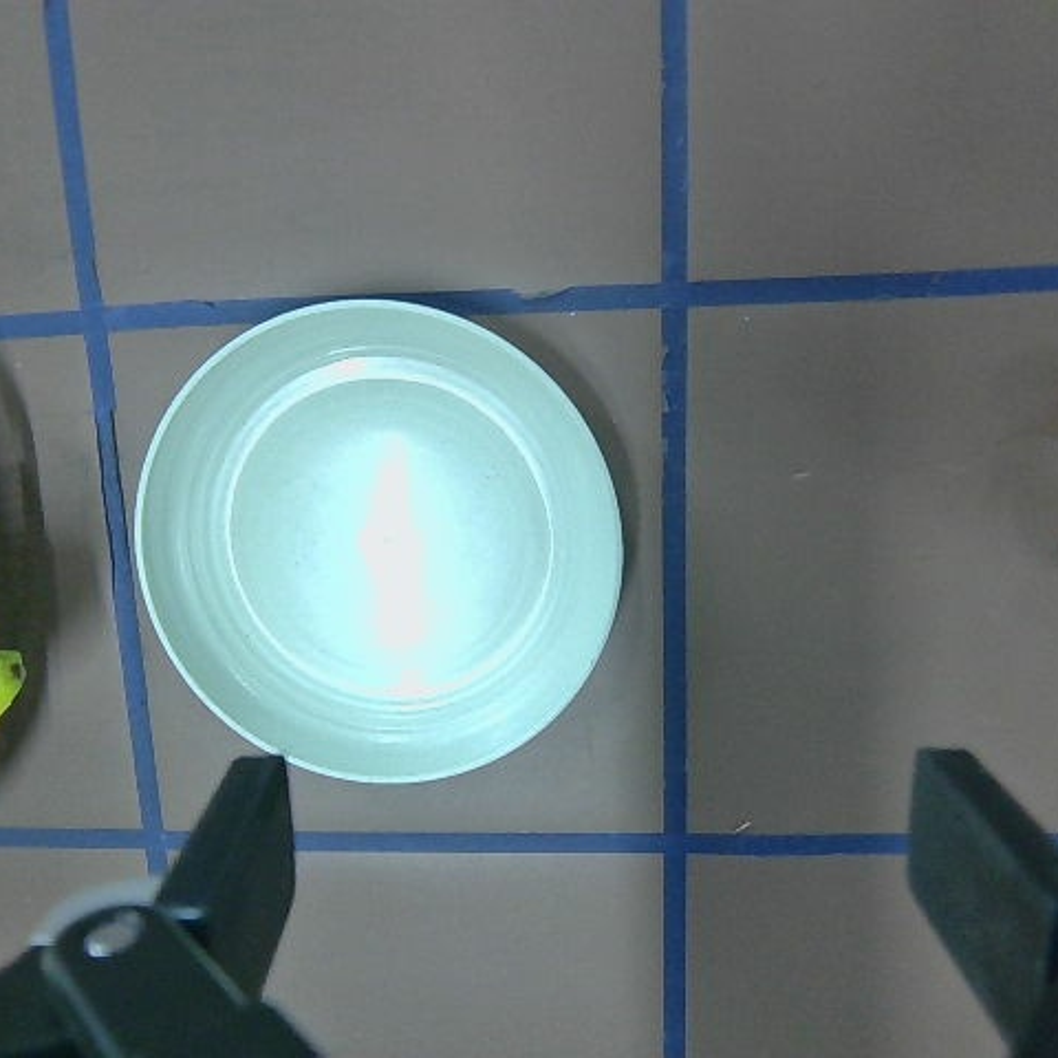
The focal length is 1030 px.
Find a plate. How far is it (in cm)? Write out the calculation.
Position in the image: (378, 512)
Edges: (135, 541), (620, 541)
Apparent size = 620 - 135 = 485 px
Real size ~ 19.6 cm
Depth = focal length * real size / apparent size = 1030 * 19.6 / 485 = 41.6 cm
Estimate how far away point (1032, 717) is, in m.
0.429
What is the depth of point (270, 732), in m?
0.433
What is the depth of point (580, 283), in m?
0.407
